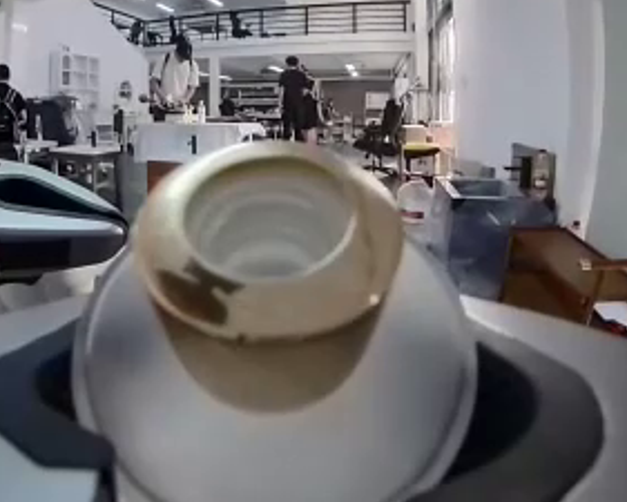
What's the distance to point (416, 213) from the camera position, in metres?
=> 2.630 m.
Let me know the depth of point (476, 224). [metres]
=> 1.611 m.
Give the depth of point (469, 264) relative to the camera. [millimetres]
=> 1699 mm.
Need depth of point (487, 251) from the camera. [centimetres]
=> 165.5 cm.
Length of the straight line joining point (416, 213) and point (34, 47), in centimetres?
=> 544.1 cm.
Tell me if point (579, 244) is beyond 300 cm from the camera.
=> No.
